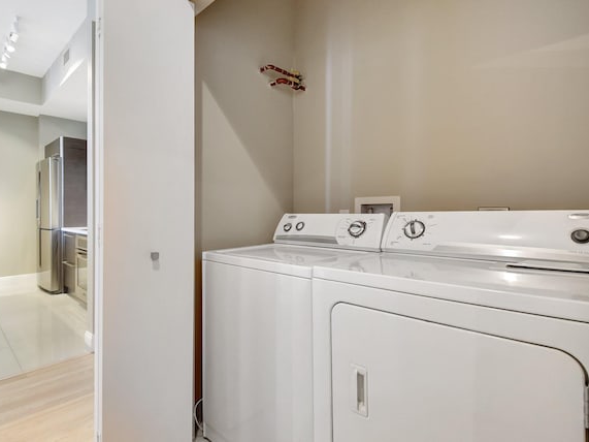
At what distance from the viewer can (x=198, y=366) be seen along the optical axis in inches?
58.8

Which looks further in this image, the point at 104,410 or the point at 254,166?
the point at 254,166

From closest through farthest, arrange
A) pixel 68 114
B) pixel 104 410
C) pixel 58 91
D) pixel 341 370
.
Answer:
pixel 341 370 → pixel 104 410 → pixel 58 91 → pixel 68 114

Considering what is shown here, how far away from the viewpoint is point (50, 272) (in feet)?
12.9

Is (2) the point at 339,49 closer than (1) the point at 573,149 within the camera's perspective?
No

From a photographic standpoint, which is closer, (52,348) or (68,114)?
(52,348)

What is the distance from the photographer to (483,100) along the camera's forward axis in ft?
4.67

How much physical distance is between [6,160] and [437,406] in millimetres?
5714

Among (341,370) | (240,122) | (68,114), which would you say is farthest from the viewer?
(68,114)

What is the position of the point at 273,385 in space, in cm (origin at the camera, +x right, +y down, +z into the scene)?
(-7, 59, 112)

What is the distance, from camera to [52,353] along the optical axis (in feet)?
7.54

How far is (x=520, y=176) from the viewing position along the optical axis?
135 centimetres

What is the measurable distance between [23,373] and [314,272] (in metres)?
2.26

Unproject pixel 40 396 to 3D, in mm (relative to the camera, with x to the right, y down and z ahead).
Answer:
(-1469, 1011, 1761)

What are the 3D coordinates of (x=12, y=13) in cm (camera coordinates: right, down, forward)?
(-242, -178, 260)

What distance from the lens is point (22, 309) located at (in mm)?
3303

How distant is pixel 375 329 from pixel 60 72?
416 centimetres

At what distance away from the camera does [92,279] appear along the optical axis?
7.98 ft

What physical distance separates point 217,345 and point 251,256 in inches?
17.5

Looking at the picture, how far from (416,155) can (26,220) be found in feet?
17.4

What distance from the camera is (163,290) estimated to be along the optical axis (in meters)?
1.26

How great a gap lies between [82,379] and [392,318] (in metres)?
2.15

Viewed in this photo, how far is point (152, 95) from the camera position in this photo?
1222 mm
